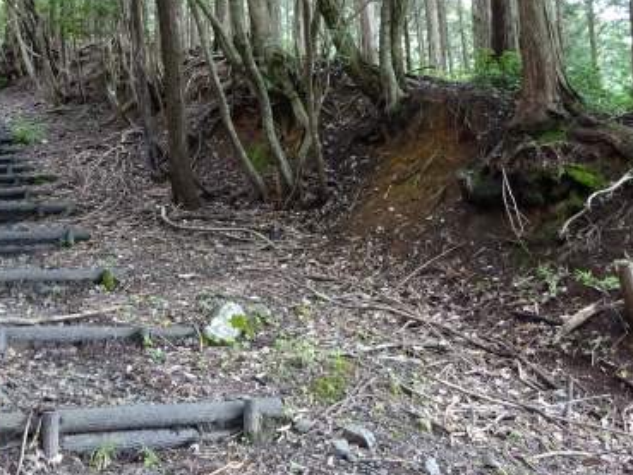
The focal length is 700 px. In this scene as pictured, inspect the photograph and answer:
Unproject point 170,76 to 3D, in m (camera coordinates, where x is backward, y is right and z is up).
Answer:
(-7.25, -1.56, 1.72)

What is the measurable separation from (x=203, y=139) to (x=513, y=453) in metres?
6.82

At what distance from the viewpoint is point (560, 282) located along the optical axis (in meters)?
5.38

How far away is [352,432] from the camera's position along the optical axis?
3.90m

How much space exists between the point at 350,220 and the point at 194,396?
355 cm

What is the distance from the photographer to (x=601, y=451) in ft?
13.5

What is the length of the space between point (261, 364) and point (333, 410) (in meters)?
0.65

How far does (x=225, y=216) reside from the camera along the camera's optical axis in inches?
299

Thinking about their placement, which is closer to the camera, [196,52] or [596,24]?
[196,52]

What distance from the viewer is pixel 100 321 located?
485 cm

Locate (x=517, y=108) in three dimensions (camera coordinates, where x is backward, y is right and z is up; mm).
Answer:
(-6317, 1755, 1149)

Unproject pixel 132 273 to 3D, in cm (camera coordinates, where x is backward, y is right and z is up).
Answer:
(-596, -158, -30)

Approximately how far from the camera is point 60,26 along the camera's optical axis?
12.8 m

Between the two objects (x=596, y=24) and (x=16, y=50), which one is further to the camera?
(x=596, y=24)

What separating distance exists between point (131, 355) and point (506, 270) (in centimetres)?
300

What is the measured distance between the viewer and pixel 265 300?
560cm

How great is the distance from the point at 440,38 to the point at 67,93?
35.3 ft

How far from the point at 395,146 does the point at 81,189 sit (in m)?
4.01

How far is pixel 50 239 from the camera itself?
6.73m

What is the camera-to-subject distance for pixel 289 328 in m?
5.13

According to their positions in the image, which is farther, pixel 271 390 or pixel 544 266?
pixel 544 266

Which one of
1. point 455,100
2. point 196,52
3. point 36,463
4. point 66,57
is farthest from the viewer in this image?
point 66,57

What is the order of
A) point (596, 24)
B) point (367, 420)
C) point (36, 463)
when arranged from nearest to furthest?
1. point (36, 463)
2. point (367, 420)
3. point (596, 24)
